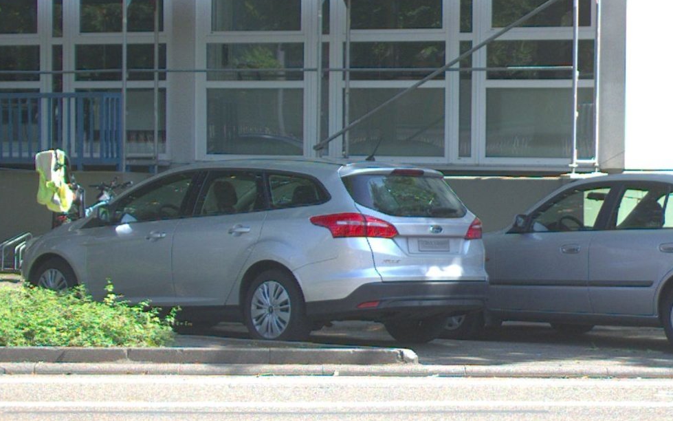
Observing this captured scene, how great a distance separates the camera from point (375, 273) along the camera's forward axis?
57.9 feet

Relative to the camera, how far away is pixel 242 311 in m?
18.6

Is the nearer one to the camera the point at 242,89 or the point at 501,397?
the point at 501,397

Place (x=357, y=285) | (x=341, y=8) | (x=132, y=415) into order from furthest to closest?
(x=341, y=8) > (x=357, y=285) > (x=132, y=415)

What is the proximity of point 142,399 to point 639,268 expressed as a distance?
213 inches

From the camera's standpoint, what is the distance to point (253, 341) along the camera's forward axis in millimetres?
17806

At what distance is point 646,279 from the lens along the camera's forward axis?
18.6m

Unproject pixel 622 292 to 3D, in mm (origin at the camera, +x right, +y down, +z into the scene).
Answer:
(2292, 650, 18817)

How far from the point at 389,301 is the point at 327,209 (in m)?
0.93

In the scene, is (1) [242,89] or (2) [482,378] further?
(1) [242,89]

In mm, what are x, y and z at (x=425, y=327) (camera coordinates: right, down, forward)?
(723, 948, 19112)

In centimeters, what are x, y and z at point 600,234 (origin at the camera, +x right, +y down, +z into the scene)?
(213, 19, 1898)

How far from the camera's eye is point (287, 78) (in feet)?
98.9

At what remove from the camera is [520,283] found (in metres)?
19.3

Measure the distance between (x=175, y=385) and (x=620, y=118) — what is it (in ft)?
37.5

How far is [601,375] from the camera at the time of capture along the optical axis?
1648cm

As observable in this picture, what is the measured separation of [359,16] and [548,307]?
908cm

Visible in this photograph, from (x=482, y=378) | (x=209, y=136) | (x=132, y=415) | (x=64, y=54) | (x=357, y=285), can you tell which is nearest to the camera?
(x=132, y=415)

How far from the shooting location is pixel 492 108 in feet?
88.7

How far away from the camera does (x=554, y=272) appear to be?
63.2 ft

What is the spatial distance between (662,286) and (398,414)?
511 centimetres

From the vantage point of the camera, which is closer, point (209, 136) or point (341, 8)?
point (341, 8)

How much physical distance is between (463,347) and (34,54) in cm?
1679
